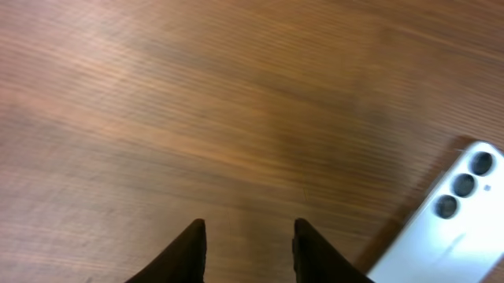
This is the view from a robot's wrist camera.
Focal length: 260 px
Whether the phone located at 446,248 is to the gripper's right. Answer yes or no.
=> yes
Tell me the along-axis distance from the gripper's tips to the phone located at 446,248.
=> 4.6 centimeters along the approach axis.
